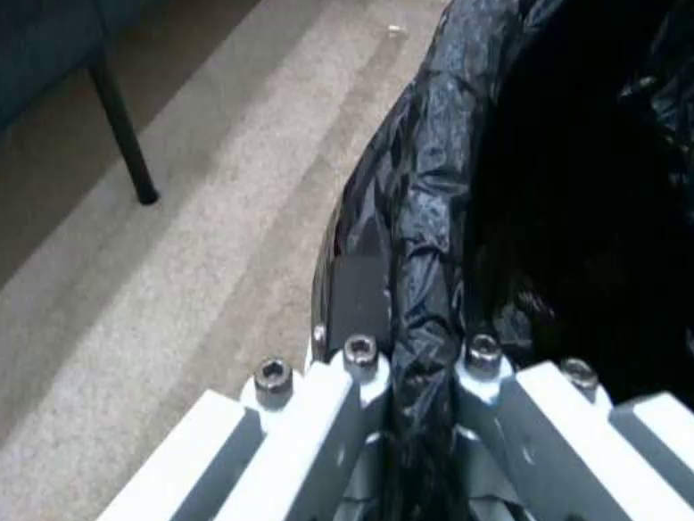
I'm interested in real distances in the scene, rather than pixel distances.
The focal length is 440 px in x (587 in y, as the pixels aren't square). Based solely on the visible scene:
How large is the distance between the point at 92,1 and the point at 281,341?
0.342 metres

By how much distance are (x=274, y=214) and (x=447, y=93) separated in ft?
1.700

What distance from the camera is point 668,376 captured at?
212mm

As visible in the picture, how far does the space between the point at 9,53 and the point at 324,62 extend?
519 mm

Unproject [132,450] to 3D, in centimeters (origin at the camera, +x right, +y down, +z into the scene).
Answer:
(-21.4, 14.2, 43.7)

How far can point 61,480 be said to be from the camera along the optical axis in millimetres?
423

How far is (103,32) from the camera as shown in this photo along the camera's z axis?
479 mm

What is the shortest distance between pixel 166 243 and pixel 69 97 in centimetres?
38.5

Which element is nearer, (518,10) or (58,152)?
(518,10)

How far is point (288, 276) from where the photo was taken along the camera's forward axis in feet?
1.799

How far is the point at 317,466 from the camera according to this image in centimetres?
7.2

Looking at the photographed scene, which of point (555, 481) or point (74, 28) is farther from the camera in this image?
point (74, 28)

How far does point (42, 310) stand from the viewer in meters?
0.533

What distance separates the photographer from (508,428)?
86 millimetres

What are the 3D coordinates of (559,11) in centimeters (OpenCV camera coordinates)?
(6.1, -5.3, 12.1)

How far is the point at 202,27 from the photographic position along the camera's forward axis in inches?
36.02

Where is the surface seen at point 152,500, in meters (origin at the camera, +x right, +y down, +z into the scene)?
(-0.029, 0.027, 0.066)

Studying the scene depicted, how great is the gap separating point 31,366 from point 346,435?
1.794 feet

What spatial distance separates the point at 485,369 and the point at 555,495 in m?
0.023

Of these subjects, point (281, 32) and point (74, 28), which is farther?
point (281, 32)

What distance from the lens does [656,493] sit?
0.061 metres

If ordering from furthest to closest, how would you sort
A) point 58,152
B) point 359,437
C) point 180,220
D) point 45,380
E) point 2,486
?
point 58,152
point 180,220
point 45,380
point 2,486
point 359,437

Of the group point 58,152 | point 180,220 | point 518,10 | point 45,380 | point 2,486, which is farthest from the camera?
point 58,152
